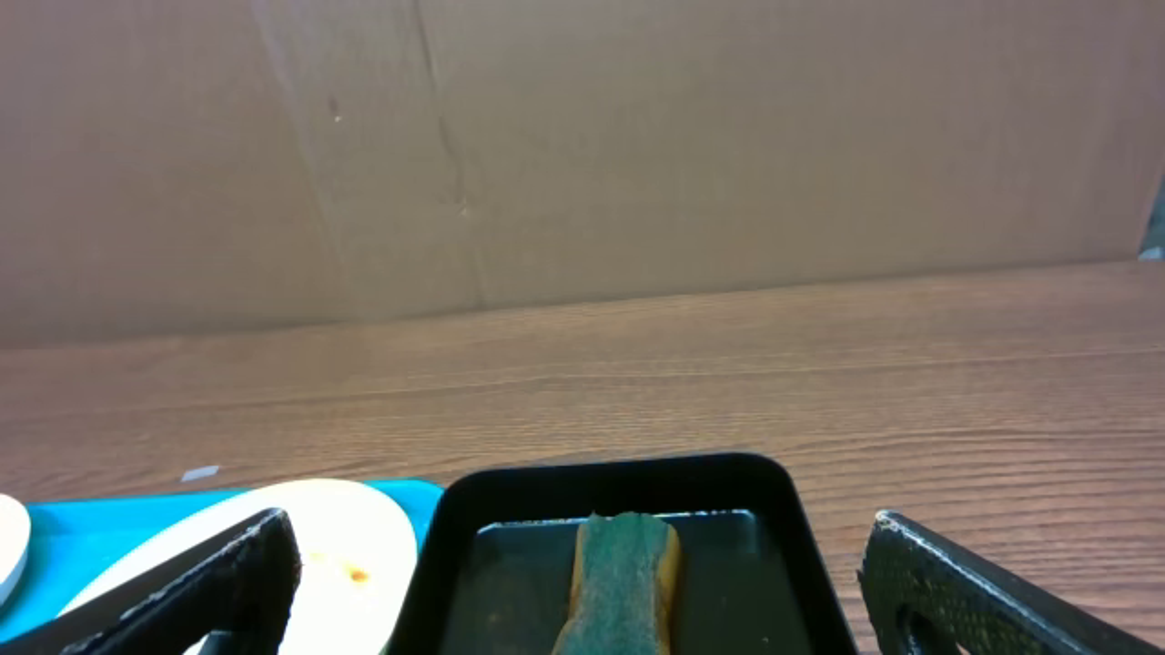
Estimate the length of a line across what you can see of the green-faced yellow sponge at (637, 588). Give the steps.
Real span: about 4.9 cm
Edges: (571, 581), (674, 593)
Span in pixels = sqrt((674 - 571)^2 + (593 - 581)^2) = 104 px
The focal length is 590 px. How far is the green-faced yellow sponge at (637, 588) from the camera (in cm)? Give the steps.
Depth = focal length * real span / span in pixels = 590 * 4.9 / 104 = 27.8 cm
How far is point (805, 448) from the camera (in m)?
0.385
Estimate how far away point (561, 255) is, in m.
0.624
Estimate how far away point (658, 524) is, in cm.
30.0
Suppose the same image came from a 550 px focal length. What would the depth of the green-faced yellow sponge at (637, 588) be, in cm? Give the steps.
Depth = focal length * real span / span in pixels = 550 * 4.9 / 104 = 25.9 cm
